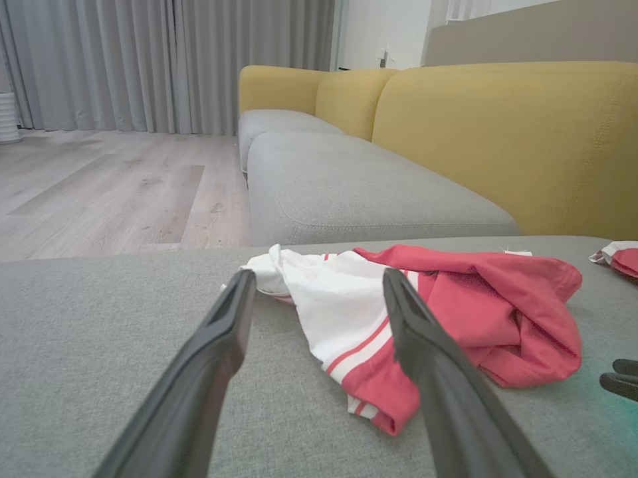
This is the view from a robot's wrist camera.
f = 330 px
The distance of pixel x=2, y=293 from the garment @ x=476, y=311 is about 41.8 cm.
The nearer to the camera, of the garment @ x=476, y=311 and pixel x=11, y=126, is the garment @ x=476, y=311.
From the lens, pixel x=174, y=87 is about 311.5 cm away.
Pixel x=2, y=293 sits 28.9 cm from the camera.
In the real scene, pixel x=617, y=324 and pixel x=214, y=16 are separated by 360.9 cm, point to point.
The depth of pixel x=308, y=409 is 19.9 cm.
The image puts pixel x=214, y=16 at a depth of 296.9 cm.
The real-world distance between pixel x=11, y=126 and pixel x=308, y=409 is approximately 324.4 cm.
